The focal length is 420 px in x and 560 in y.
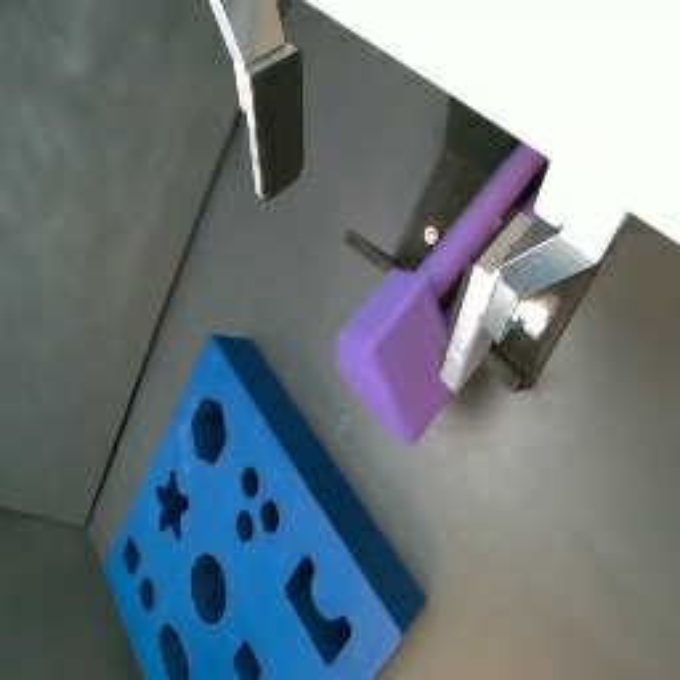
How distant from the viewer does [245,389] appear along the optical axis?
33.4cm

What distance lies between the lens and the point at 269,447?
0.32 m

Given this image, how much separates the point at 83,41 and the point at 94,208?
112 millimetres

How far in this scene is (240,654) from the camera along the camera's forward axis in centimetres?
32.9

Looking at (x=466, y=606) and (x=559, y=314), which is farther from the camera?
(x=466, y=606)

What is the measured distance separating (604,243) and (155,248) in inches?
16.89

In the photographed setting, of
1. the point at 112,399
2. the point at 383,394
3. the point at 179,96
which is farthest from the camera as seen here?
the point at 112,399

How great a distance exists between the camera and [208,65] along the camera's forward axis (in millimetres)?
393

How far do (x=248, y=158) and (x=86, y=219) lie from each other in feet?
0.56

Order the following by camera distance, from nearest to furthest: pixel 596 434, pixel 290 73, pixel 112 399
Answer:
1. pixel 290 73
2. pixel 596 434
3. pixel 112 399

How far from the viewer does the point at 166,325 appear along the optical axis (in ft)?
1.51

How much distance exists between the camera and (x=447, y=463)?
0.973 feet

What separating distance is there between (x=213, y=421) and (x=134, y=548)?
13.8 cm

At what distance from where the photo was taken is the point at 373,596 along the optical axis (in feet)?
0.88

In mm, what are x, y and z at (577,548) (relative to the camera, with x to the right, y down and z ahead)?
(151, 95, 253)

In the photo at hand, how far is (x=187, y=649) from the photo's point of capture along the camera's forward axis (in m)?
0.35

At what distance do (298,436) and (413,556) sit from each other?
11.0cm

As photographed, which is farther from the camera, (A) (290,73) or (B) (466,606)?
(B) (466,606)

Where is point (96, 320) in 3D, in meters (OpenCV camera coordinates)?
(-0.253, -0.018, 0.445)

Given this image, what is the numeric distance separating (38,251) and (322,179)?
11.55 inches

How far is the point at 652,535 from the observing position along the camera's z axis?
0.770 ft

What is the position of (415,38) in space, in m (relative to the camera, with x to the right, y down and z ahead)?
(0.016, -0.043, 0.078)

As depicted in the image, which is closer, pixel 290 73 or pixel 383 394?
pixel 290 73
